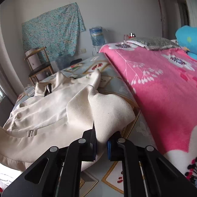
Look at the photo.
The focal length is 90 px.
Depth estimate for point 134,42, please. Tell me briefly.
24 inches or so.
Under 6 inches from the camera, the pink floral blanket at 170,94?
no
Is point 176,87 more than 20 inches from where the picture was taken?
no
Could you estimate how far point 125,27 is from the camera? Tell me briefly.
58 inches from the camera.
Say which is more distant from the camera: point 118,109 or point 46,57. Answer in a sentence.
Point 46,57 is deeper.
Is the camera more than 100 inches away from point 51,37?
no
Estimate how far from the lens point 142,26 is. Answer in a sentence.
Its depth is about 57 inches.
